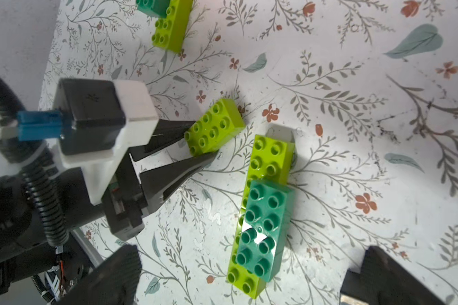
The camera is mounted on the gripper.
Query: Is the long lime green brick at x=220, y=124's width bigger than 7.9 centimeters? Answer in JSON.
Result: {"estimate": false}
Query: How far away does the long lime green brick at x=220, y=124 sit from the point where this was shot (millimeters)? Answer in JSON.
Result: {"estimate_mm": 219}
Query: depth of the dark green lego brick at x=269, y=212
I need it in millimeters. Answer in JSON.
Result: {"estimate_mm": 175}
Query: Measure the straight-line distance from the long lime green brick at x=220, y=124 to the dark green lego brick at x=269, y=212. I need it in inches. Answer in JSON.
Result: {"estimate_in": 3.4}
